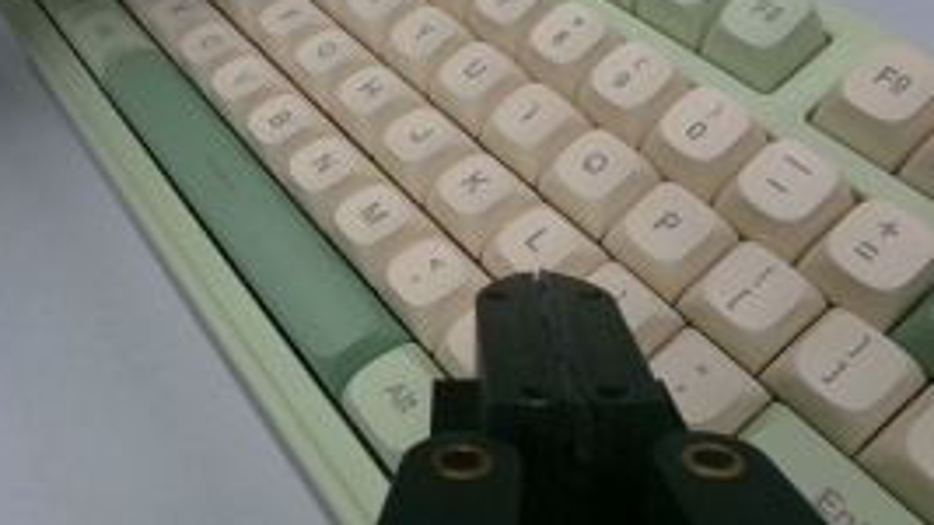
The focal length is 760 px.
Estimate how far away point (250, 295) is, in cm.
15.5
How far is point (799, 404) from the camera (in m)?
0.119
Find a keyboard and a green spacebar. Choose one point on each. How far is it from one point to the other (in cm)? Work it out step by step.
Keyboard: pixel (460, 85), depth ≈ 16.4 cm
Green spacebar: pixel (327, 309), depth ≈ 14.4 cm
Difference in the image plane ≈ 5.4 cm
Depth difference = 16.4 - 14.4 = 2.0 cm
Distance = sqrt(difference in the image plane^2 + depth difference^2) = sqrt(5.4^2 + 2.0^2) = 5.8 cm
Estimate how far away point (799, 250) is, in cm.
13.0
